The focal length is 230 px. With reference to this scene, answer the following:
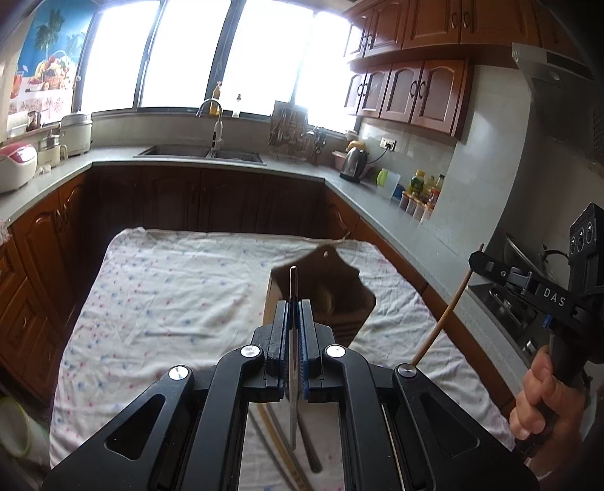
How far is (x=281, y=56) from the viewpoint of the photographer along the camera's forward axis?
1448mm

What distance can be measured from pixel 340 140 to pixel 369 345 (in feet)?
5.72

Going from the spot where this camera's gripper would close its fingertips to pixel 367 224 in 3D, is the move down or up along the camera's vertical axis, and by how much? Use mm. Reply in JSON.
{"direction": "up", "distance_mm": 130}

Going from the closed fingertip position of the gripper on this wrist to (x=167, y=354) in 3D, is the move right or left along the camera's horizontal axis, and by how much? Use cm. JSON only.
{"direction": "left", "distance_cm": 19.0}

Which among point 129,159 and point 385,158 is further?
point 385,158

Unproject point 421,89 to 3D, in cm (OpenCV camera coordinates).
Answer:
(67.4, -81.1, 84.7)

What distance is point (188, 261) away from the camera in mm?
495

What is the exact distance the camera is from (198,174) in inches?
45.06

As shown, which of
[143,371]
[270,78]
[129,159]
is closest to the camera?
[143,371]

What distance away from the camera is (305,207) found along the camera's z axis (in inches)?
55.16

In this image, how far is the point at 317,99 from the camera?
67.37 inches

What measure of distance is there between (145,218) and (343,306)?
4.244 feet

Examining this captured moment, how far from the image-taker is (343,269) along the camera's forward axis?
0.35 m

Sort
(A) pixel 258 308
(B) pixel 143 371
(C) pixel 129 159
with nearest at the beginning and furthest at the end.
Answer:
(B) pixel 143 371 < (A) pixel 258 308 < (C) pixel 129 159

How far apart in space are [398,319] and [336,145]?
1.62 m

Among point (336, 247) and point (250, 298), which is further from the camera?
point (336, 247)

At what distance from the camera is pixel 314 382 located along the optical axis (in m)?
0.07

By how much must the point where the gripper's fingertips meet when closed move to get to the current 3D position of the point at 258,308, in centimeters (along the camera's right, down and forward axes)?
(-6.0, 8.1, 30.2)

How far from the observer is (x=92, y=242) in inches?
43.32

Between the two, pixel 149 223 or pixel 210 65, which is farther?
pixel 210 65

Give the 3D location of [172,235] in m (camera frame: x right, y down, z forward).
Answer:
(-0.308, -0.033, 0.554)

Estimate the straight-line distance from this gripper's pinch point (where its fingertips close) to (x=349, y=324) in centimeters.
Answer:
22.6

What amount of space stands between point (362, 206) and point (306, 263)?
78.3 cm

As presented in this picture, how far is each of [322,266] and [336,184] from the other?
102.5cm

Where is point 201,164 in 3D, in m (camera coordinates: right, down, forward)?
(-0.475, -0.440, 1.119)

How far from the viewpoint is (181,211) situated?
1.24 m

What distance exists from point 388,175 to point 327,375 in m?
1.37
